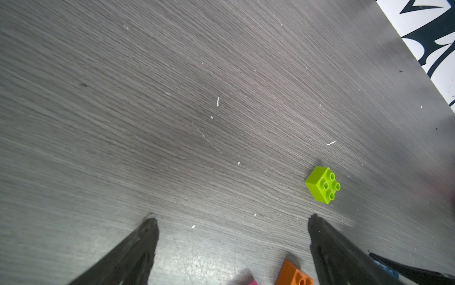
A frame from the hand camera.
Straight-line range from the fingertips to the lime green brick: 14.8 cm.
